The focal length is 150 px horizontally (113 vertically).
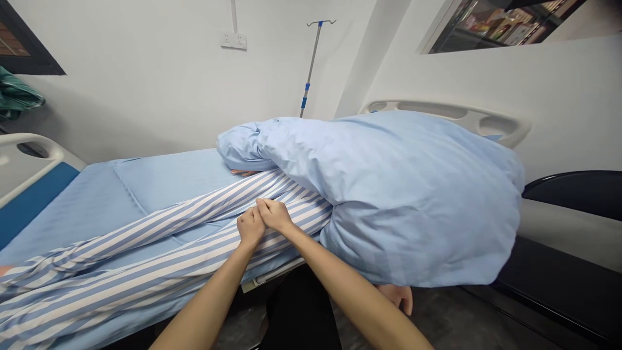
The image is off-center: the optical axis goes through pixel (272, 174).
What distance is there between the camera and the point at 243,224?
1.131ft

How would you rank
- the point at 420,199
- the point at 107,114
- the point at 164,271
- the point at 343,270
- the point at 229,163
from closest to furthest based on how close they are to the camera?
1. the point at 343,270
2. the point at 420,199
3. the point at 164,271
4. the point at 229,163
5. the point at 107,114

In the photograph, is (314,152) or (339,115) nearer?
(314,152)

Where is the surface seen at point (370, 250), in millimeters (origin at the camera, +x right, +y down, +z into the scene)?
(194, 200, 299)

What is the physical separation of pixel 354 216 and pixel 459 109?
1.18 meters

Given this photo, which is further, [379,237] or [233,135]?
[233,135]

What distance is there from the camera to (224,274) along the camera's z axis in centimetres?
25.2

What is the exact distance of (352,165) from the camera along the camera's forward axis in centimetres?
31.9

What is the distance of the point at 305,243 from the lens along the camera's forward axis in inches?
11.32

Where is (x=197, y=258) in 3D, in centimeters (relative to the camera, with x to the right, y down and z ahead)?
(-16.4, 24.5, 33.1)

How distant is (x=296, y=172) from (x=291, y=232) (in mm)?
200

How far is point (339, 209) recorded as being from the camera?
34.6 centimetres

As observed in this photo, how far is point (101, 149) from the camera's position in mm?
1171

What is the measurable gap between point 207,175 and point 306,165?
0.56 metres

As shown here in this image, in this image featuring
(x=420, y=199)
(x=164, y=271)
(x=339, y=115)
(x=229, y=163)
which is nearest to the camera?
(x=420, y=199)

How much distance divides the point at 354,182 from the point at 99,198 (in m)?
0.90

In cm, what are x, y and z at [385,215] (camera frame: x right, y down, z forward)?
(20.7, 9.9, 27.7)

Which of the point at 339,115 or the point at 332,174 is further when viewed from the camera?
the point at 339,115

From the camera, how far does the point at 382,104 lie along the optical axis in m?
1.13

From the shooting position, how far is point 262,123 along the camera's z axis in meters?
0.66

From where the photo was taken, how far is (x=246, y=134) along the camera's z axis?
609 mm

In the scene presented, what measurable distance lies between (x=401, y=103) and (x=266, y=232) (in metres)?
1.45

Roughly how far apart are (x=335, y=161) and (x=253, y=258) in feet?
1.18
